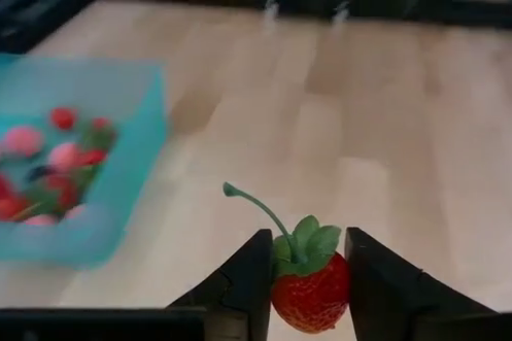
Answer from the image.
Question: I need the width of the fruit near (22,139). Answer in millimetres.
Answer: Around 36 mm.

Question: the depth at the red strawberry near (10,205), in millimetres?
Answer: Around 267 mm.

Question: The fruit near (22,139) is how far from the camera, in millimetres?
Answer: Around 319 mm.

